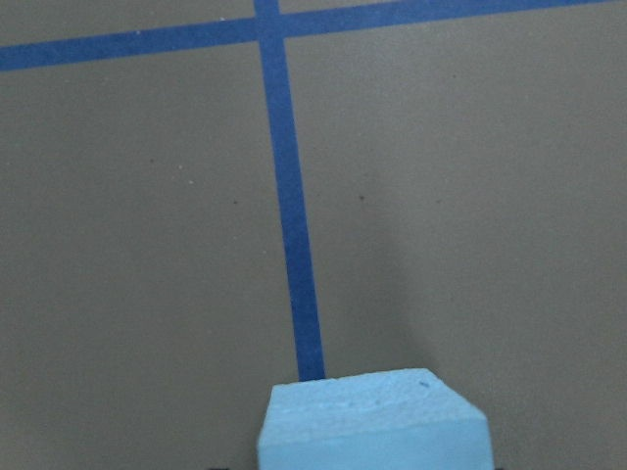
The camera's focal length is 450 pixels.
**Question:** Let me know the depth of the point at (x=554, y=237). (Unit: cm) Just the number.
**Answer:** 17.7

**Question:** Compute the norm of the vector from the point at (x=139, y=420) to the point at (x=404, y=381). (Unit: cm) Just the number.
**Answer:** 9.9

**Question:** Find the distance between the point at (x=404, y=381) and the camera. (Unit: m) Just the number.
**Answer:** 0.153

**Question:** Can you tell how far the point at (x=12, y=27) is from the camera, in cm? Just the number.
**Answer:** 17.8

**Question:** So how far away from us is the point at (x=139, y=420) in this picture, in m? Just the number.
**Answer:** 0.168

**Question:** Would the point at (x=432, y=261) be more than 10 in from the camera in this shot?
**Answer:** no

